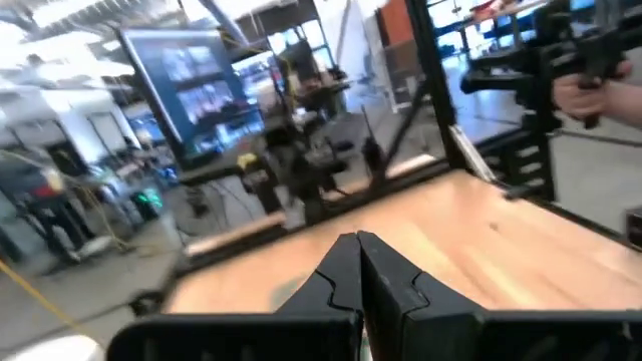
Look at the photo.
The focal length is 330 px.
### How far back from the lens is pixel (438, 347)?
As far as I can tell, pixel (438, 347) is 0.05 meters from the camera.

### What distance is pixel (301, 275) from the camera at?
The scene depth at pixel (301, 275) is 0.60 meters.

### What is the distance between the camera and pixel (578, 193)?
From the viewpoint of this photo, pixel (578, 193) is 1.85 meters away.

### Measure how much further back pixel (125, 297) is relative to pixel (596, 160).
The additional distance from the camera to pixel (125, 297), beyond pixel (596, 160), is 0.65 meters.

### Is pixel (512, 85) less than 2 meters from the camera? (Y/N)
Y

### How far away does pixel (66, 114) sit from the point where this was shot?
The distance from the camera to pixel (66, 114) is 4.21 meters.

